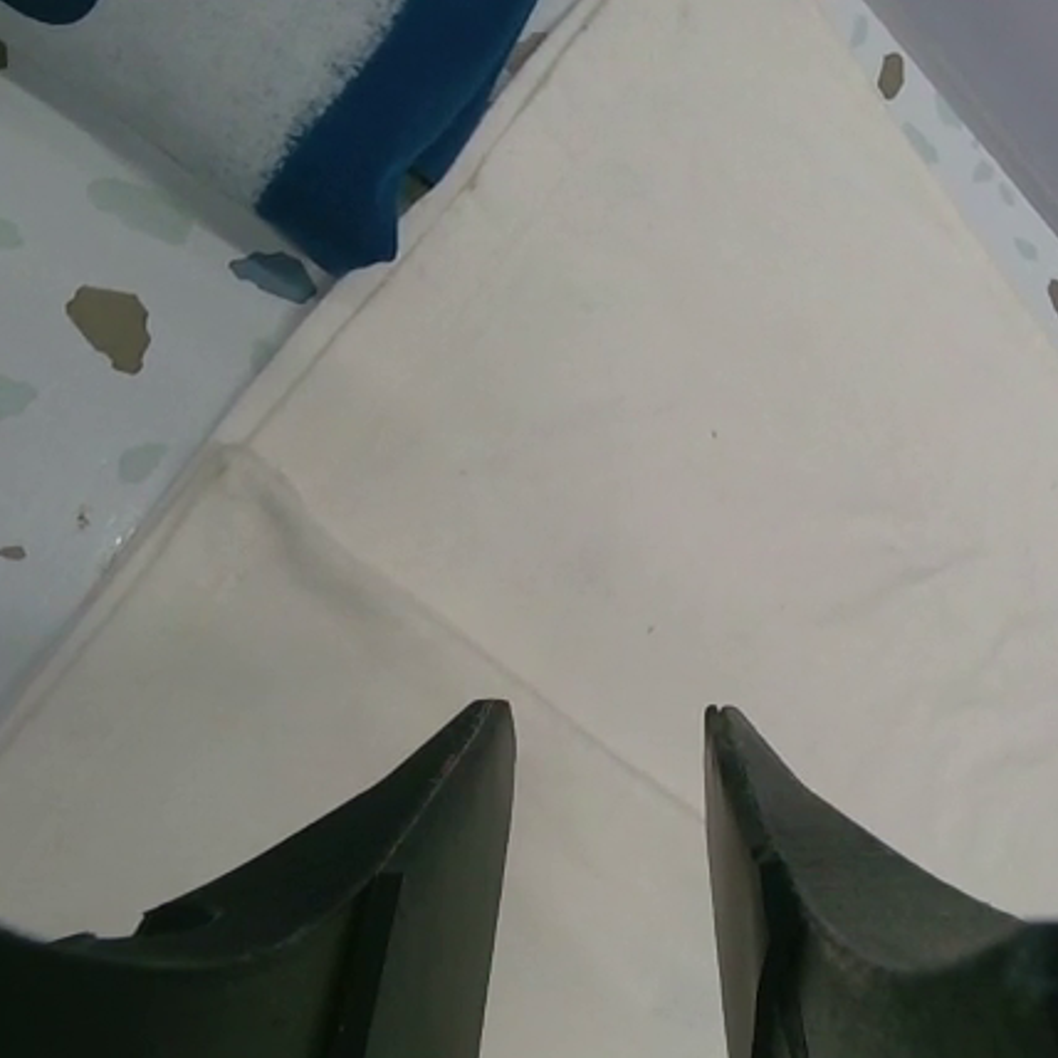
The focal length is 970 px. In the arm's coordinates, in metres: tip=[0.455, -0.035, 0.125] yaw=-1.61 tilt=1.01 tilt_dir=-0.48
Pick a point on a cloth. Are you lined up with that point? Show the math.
Cloth: at (305, 87)
Going straight down, the gripper lands at: (362, 671)
Error right in the image ~ -0.028 m
Error up in the image ~ 0.122 m
Image right, in the arm's axes = (cos(yaw), sin(yaw)) = (cos(-1.61), sin(-1.61)) = (-0.039, -0.999)
Image up, in the arm's axes = (-sin(yaw), cos(yaw)) = (0.999, -0.039)
Move = error right * image right + error up * image up = -0.028 * (-0.039, -0.999) + 0.122 * (0.999, -0.039) = (0.123, 0.023) m
Goal = tip + move = (0.455, -0.035) + (0.123, 0.023) = (0.578, -0.012) m
Distance to move = sqrt(0.123**2 + 0.023**2) = 0.125 m
Lined up (within 0.02 m)? 0.125 >= 0.02, so no
